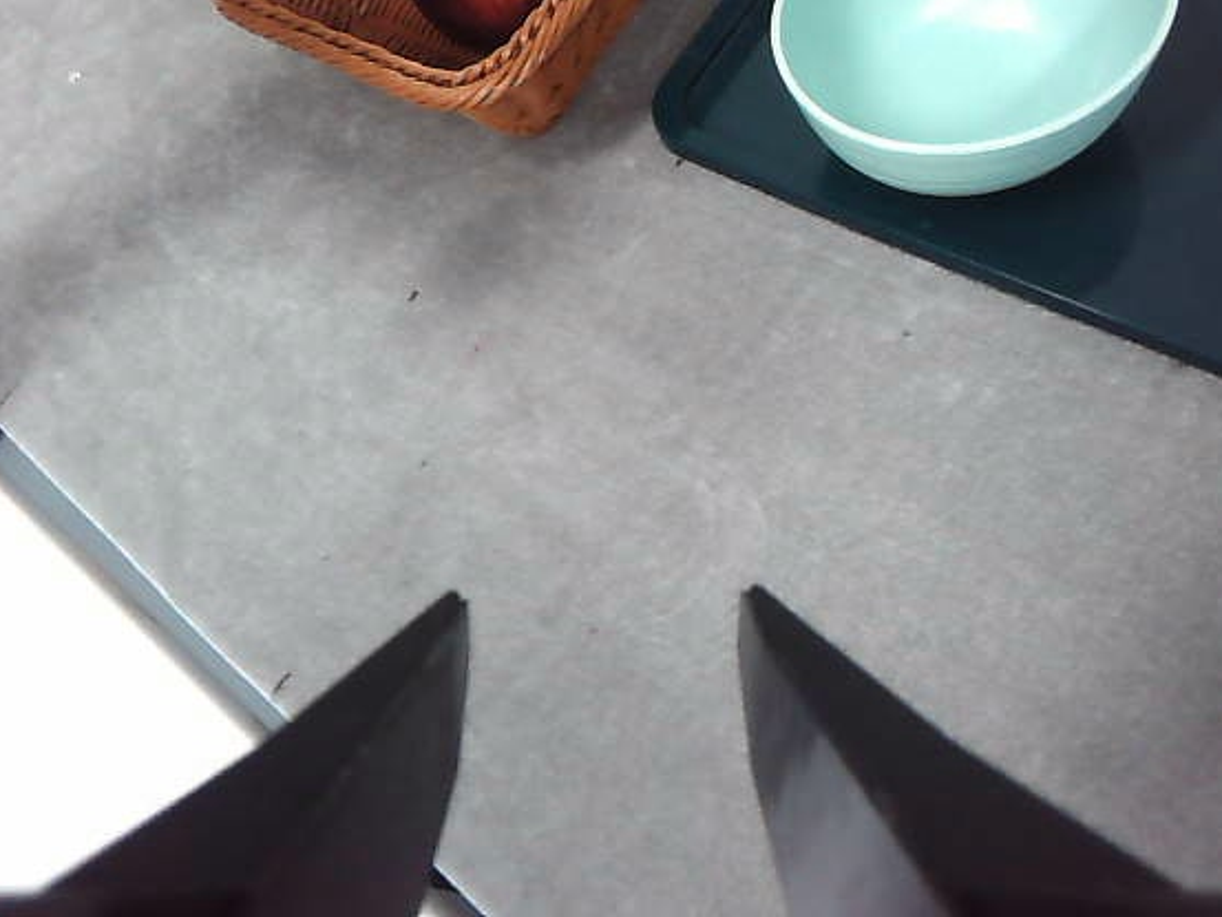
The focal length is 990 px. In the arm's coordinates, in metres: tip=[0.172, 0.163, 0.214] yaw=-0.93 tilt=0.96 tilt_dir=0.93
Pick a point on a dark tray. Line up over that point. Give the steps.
Dark tray: pixel (1152, 241)
Going straight down, the gripper lands at: (855, 816)
Error right in the picture ≈ 0.114 m
Error up in the picture ≈ 0.163 m
Picture right, in the arm's axes = (cos(yaw), sin(yaw)) = (cos(-0.93), sin(-0.93)) = (0.598, -0.802)
Picture up, in the arm's axes = (-sin(yaw), cos(yaw)) = (0.802, 0.598)
Move = error right × picture right + error up × picture up = 0.114 × (0.598, -0.802) + 0.163 × (0.802, 0.598) = (0.199, 0.006) m
New position = tip + move = (0.172, 0.163) + (0.199, 0.006) = (0.371, 0.169) m
Distance to move = √(0.199² + 0.006²) = 0.199 m
Lined up to begin with (within 0.02 m)? 0.199 ≥ 0.02, so no
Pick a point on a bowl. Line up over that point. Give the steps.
Bowl: pixel (975, 16)
Going straight down, the gripper lands at: (855, 816)
Error right in the picture ≈ 0.079 m
Error up in the picture ≈ 0.264 m
Picture right, in the arm's axes = (cos(yaw), sin(yaw)) = (cos(-0.93), sin(-0.93)) = (0.598, -0.802)
Picture up, in the arm's axes = (-sin(yaw), cos(yaw)) = (0.802, 0.598)
Move = error right × picture right + error up × picture up = 0.079 × (0.598, -0.802) + 0.264 × (0.802, 0.598) = (0.259, 0.095) m
New position = tip + move = (0.172, 0.163) + (0.259, 0.095) = (0.431, 0.258) m
Distance to move = √(0.259² + 0.095²) = 0.276 m
Lined up to begin with (within 0.02 m)? 0.276 ≥ 0.02, so no
